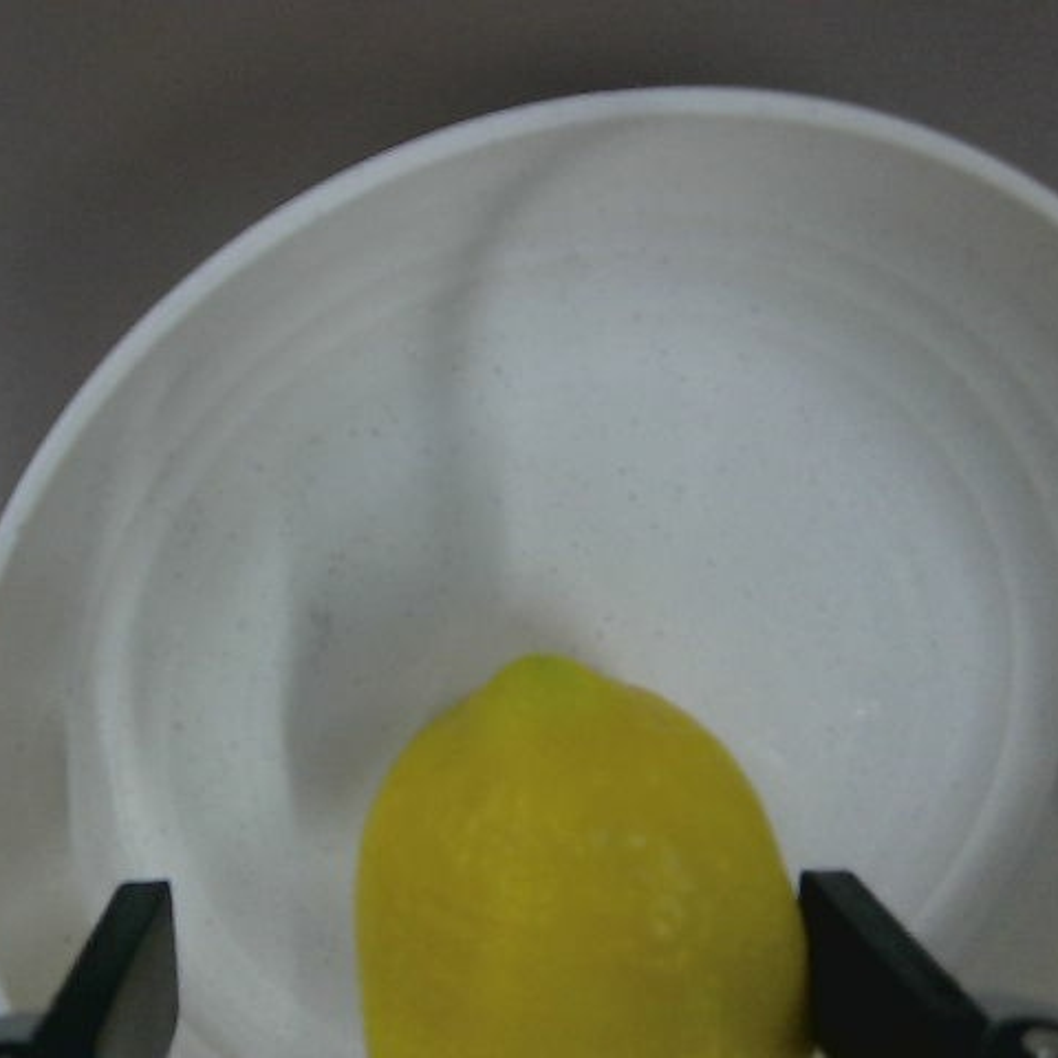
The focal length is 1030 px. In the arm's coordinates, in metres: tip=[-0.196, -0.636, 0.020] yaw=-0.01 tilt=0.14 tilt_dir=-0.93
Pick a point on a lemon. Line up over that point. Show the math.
Lemon: pixel (576, 882)
Spot straight below the gripper: (464, 847)
Error right in the image ≈ 0.007 m
Error up in the image ≈ 0.023 m (measured in the arm's xy plane; from this camera angle, the point appears below the landing spot)
Image right, in the arm's axes = (cos(yaw), sin(yaw)) = (cos(-0.01), sin(-0.01)) = (1.000, -0.010)
Image up, in the arm's axes = (-sin(yaw), cos(yaw)) = (0.010, 1.000)
Move = error right · image right + error up · image up = 0.007 · (1.000, -0.010) + 0.023 · (0.010, 1.000) = (0.007, 0.023) m
Target = tip + move = (-0.196, -0.636) + (0.007, 0.023) = (-0.189, -0.613) m
Length of the move = √(0.007² + 0.023²) = 0.024 m
Lined up to begin with (within 0.02 m)? 0.024 ≥ 0.02, so no
